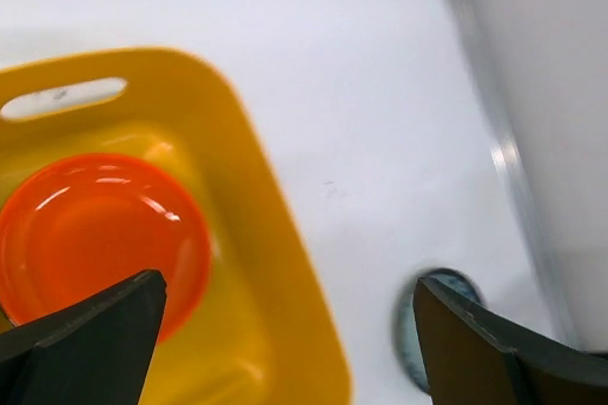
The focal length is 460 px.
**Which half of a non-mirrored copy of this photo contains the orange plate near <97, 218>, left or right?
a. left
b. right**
a

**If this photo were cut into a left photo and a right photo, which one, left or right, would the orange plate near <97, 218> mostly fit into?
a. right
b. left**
b

